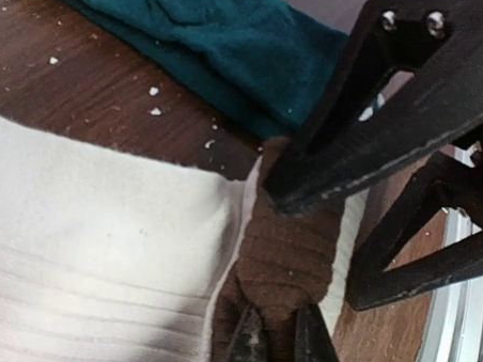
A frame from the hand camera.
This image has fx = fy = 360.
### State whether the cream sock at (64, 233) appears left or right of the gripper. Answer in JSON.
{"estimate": "left"}

